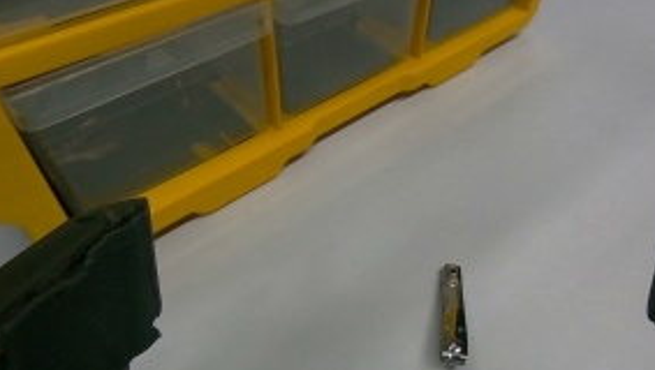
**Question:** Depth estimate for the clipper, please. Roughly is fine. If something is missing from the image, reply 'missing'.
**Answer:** 23 cm

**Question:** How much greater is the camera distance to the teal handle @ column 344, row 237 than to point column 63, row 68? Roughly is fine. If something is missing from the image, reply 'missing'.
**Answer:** missing

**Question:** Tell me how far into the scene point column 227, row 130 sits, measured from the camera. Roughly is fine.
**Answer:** 28 cm

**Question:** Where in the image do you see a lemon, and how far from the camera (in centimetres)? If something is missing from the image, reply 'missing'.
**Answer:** missing

